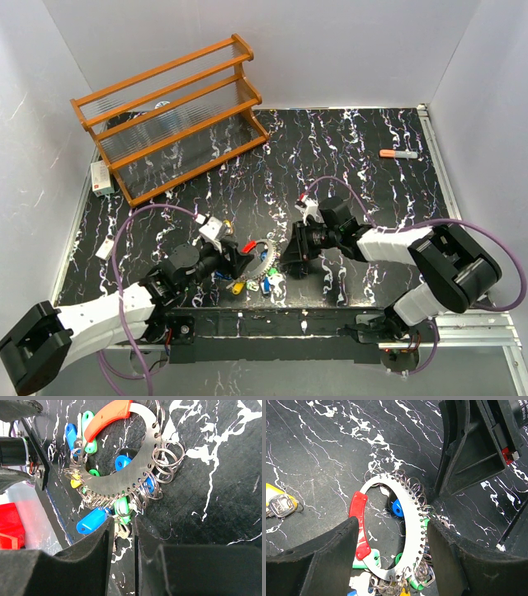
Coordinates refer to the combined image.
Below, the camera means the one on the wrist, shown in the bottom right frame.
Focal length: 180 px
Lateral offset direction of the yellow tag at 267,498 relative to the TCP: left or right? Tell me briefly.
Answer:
Should be left.
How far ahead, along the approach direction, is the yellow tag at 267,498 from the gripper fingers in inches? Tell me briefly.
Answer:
1.6 inches along the approach axis.
